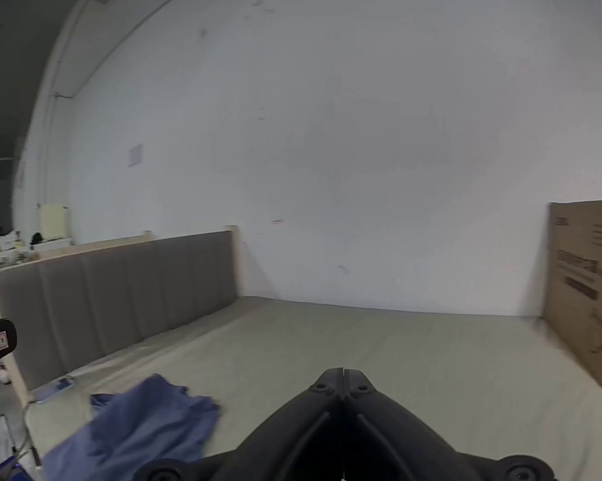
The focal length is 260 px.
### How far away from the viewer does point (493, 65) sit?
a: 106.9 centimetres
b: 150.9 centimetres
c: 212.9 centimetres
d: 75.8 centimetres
d: 75.8 centimetres

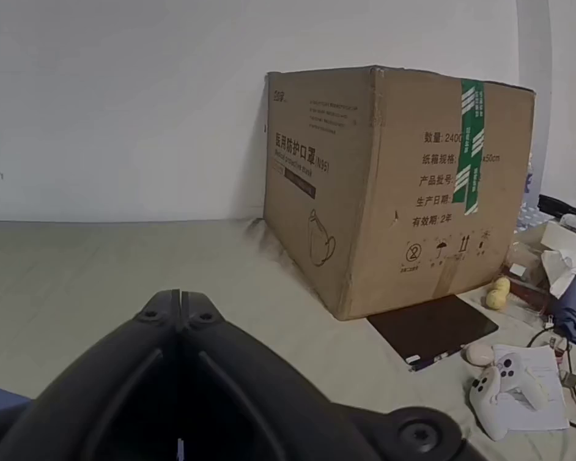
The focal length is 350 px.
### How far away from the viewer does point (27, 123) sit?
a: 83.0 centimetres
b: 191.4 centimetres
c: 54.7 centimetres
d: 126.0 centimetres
a: 83.0 centimetres

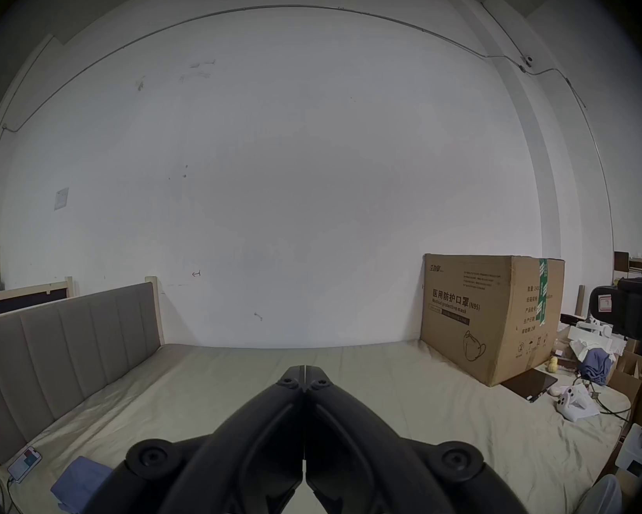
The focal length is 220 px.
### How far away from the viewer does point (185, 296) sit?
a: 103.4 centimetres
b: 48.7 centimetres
a: 103.4 centimetres

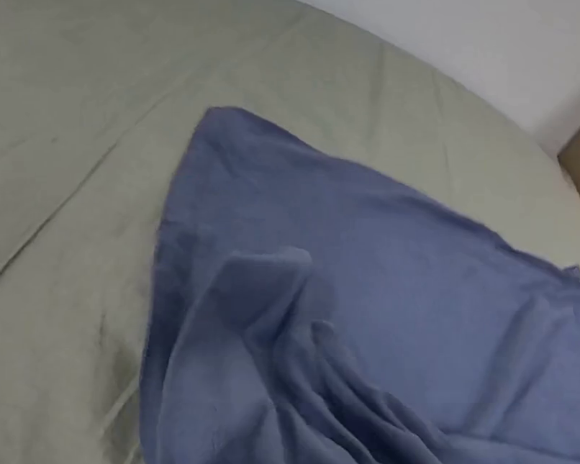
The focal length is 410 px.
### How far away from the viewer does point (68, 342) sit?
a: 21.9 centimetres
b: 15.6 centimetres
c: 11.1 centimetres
b: 15.6 centimetres

